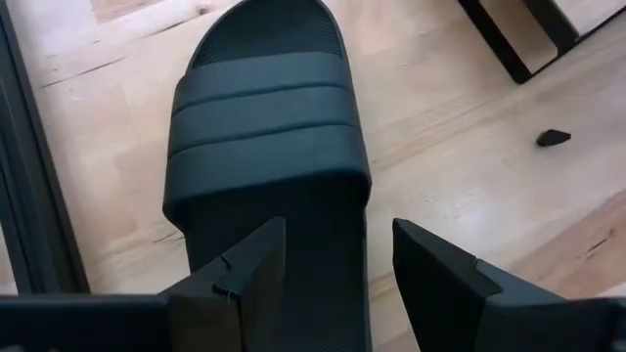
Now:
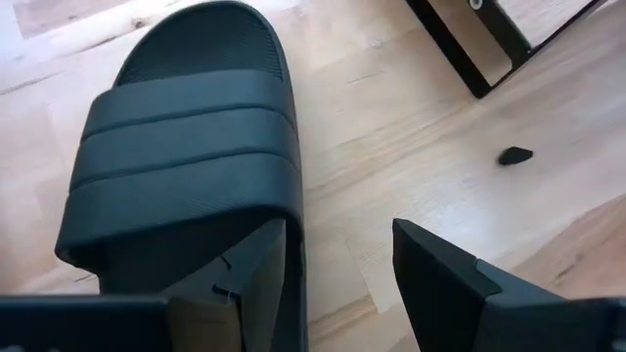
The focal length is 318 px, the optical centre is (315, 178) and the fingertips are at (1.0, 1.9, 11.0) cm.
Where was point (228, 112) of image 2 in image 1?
[304, 89]
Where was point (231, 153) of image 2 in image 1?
[310, 124]
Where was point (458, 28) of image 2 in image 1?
[500, 17]
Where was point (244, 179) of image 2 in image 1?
[324, 146]
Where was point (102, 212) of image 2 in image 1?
[205, 173]
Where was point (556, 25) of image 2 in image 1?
[605, 15]
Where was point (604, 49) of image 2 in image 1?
out of view
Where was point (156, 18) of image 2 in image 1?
[218, 5]
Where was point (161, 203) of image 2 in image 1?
[259, 166]
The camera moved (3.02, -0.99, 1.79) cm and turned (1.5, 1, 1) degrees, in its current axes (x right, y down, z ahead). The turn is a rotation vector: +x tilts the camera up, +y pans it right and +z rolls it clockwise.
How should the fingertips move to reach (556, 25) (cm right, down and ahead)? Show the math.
Match in image 1: (605, 15)
Lens distortion: small
Corrected for the turn = (605, 15) rotated by (-1.5, -1, -1) degrees = (589, 23)
Parallax in x = 589 − 556 = 33 px
Pixels from centre = 589 − 315 = 274 px
Depth = (focal length × move right − pixels from centre × move ahead) / parallax = (318 × 3.02 − 274 × 1.79) / 33 = (960.36 − 490.46) / 33 = 469.9 / 33 = 14.2 cm
Right of the camera ≈ 10.9 cm
Down from the camera ≈ -6.9 cm
Offset = (right, down, depth) − fingertips = (10.9, -6.9, 14.2) − (1.0, 1.9, 11.0) = (9.9, -8.8, 3.2) cm
Between the fingers? no
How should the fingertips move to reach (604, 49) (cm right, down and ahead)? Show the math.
Match in image 1: out of view, so can't triangulate
Depth ≈ 20.4 cm
Right of the camera ≈ 18.8 cm
Down from the camera ≈ -8.4 cm
Offset = (right, down, depth) − fingertips = (18.8, -8.4, 20.4) − (1.0, 1.9, 11.0) = (17.8, -10.3, 9.4) cm
Between the fingers? no
